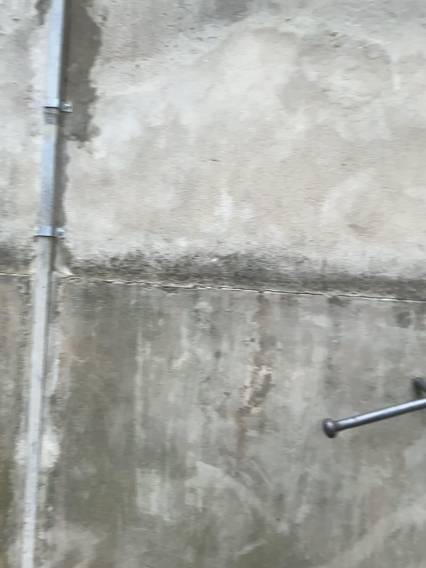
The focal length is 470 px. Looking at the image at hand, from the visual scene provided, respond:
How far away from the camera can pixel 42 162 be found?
1477 mm

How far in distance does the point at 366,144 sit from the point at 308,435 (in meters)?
0.92

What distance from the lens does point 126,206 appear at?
4.86ft

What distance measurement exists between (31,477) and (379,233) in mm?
1333

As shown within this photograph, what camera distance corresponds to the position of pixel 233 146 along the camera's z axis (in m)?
1.48

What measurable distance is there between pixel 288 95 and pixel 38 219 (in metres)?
0.87

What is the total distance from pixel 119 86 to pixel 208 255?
60 cm

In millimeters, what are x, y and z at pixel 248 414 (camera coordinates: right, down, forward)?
(113, 425, 1460)

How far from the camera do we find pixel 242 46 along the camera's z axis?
4.81 ft

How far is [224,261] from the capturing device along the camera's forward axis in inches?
57.8

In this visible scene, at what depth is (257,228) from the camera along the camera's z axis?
4.84ft

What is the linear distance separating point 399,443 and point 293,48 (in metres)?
1.27

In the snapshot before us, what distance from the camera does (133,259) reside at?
1.47 meters

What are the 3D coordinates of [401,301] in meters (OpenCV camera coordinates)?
(0.58, 0.07, 1.44)

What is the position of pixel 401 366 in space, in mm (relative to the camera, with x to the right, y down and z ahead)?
(579, 270, 1441)

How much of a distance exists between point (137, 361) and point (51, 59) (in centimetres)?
97

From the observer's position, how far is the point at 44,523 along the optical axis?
4.87ft

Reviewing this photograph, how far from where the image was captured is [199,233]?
1478 millimetres
